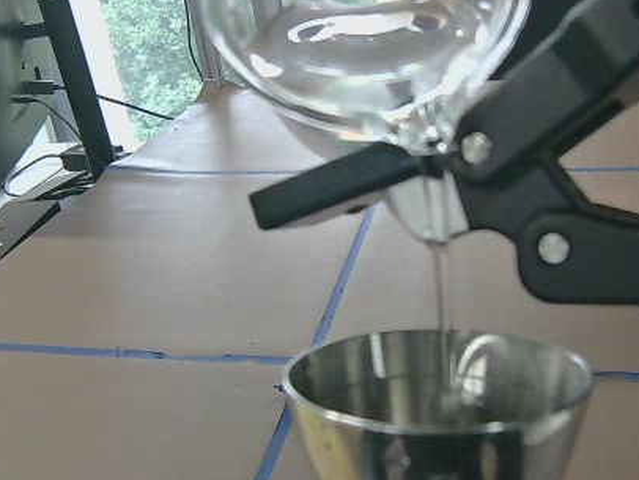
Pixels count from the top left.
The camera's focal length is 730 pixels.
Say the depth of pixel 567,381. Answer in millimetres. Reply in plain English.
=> Pixel 567,381 appears at a camera distance of 215 mm.
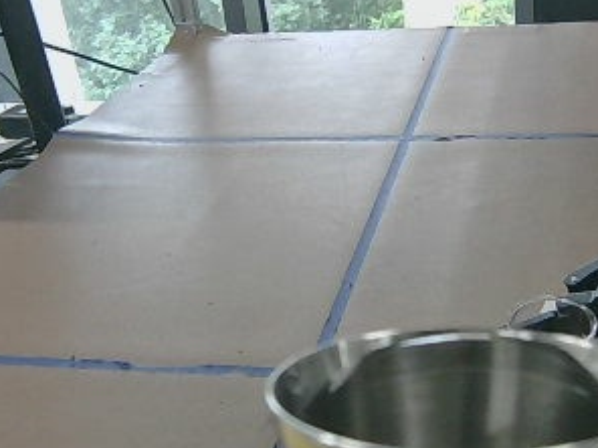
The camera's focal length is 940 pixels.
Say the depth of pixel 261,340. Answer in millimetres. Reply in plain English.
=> Pixel 261,340 appears at a camera distance of 674 mm.
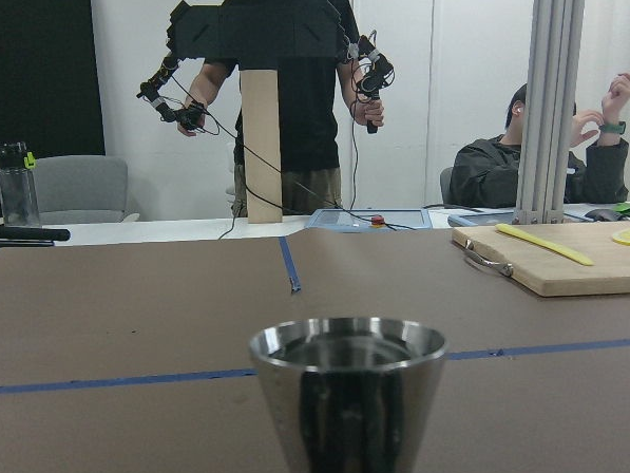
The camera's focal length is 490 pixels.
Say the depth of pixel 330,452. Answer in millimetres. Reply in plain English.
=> Pixel 330,452 appears at a camera distance of 174 mm.
